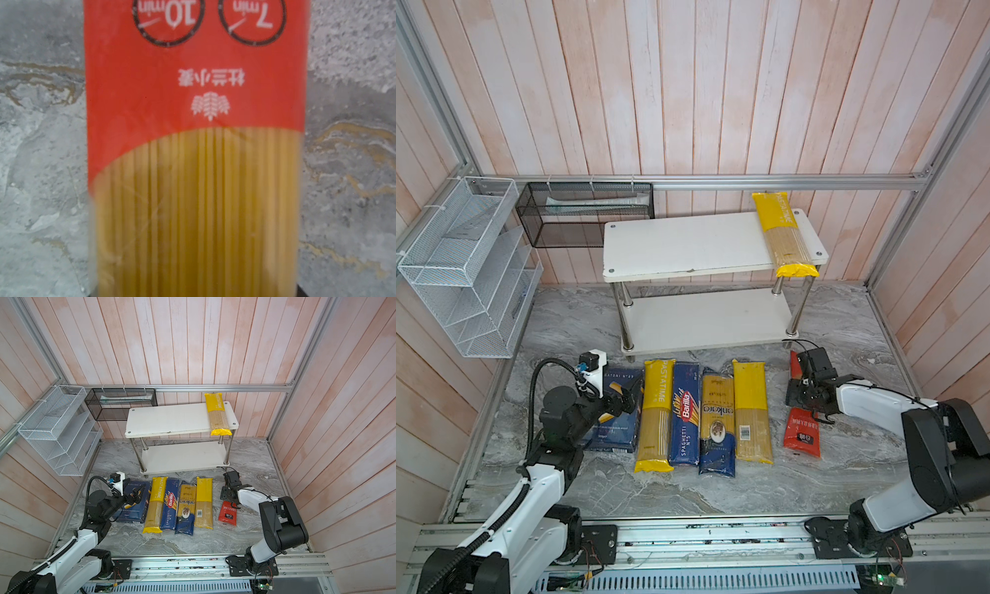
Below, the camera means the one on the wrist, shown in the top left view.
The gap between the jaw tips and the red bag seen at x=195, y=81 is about 3.1 inches.
